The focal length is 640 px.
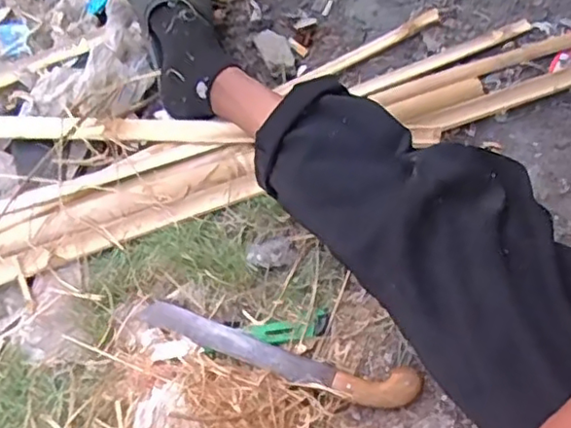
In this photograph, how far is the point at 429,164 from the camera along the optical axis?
1.829ft

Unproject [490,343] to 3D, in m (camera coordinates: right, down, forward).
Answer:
(0.159, 0.101, 0.479)

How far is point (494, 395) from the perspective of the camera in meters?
0.467

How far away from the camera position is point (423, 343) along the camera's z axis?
0.536 metres

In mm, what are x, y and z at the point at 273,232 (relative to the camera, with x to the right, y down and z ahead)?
(-13, 23, 784)

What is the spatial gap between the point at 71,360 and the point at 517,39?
709mm

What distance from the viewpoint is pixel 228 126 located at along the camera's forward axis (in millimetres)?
838

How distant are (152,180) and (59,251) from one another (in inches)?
5.46

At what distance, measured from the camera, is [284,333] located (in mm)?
724

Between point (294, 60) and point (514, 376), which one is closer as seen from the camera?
point (514, 376)

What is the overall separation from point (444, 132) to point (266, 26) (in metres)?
0.332

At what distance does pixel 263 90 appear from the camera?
789 mm

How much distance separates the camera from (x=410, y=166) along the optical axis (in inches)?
22.32

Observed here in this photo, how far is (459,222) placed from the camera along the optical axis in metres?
0.537

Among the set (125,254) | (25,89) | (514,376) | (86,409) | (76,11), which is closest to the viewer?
(514,376)

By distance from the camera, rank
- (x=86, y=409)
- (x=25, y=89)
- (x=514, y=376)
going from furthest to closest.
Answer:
1. (x=25, y=89)
2. (x=86, y=409)
3. (x=514, y=376)

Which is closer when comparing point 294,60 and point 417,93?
point 417,93

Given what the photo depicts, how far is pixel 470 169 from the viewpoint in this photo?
54.6 cm

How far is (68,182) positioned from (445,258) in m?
0.509

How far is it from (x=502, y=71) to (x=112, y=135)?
52.8 cm

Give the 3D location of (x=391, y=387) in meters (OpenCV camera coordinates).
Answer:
(0.113, 0.185, 0.671)

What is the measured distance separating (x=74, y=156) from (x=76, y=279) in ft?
0.614

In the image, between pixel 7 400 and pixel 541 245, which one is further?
pixel 7 400
